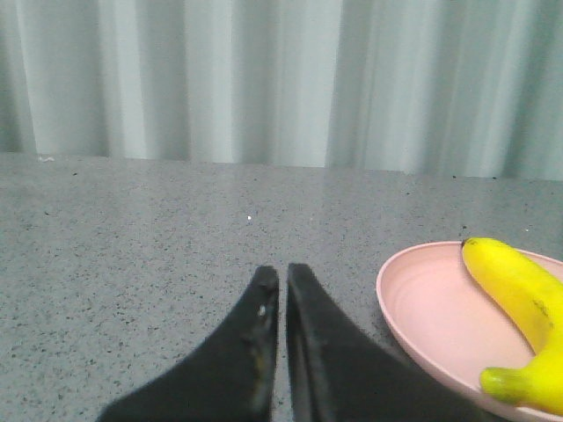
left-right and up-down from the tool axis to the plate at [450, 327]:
right 13.3cm, down 14.4cm
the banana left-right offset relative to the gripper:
right 18.3cm
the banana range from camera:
32.0cm
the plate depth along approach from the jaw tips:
18.1cm
